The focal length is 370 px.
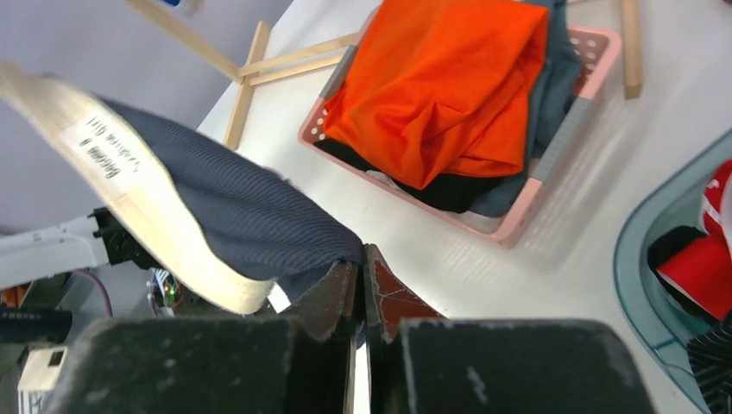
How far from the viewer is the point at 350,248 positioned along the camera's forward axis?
137 mm

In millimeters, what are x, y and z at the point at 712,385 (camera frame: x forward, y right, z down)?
(210, 197, 100)

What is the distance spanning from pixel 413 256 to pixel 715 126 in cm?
30.0

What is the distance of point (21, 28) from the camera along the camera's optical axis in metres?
0.591

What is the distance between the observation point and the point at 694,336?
0.772 feet

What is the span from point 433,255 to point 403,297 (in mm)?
339

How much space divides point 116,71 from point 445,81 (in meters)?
0.655

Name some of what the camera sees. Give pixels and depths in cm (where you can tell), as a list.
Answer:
- orange garment (440,86): 36.3 cm
- pink basket (552,147): 30.7 cm
- navy brief (242,216)

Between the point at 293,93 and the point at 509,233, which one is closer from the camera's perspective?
the point at 509,233

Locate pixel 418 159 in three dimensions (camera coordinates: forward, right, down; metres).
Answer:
(0.352, 0.051, -0.046)

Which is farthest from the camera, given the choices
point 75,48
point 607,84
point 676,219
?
point 75,48

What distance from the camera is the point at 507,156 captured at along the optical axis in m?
0.346

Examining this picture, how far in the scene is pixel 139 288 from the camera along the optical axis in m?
0.694

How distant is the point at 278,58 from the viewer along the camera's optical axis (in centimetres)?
65.3

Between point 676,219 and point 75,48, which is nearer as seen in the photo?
point 676,219

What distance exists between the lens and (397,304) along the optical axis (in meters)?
0.085

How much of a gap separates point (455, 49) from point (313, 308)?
33.4 centimetres

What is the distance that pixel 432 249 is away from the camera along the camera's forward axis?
42.3 centimetres
